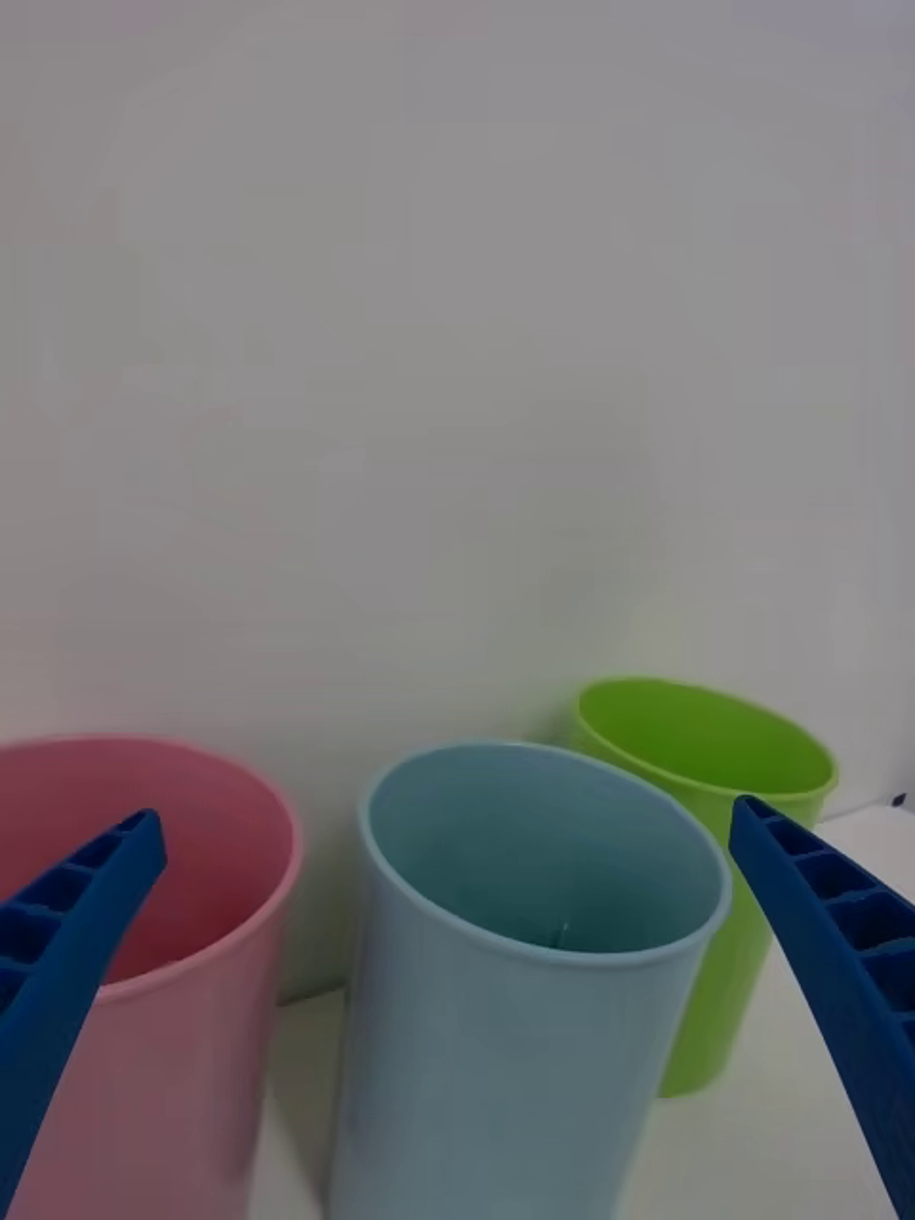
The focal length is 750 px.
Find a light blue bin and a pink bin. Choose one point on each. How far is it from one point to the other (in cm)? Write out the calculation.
Light blue bin: pixel (515, 1032), depth ≈ 27.3 cm
Pink bin: pixel (172, 992), depth ≈ 23.3 cm
Offset across the image ≈ 11.6 cm
Depth offset = 27.3 - 23.3 = 4.0 cm
Straight-line distance = √(offset across the image² + depth offset²) = √(11.6² + 4.0²) = 12.3 cm
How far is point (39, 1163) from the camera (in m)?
0.234
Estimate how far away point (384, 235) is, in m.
0.361
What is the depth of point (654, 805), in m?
0.377
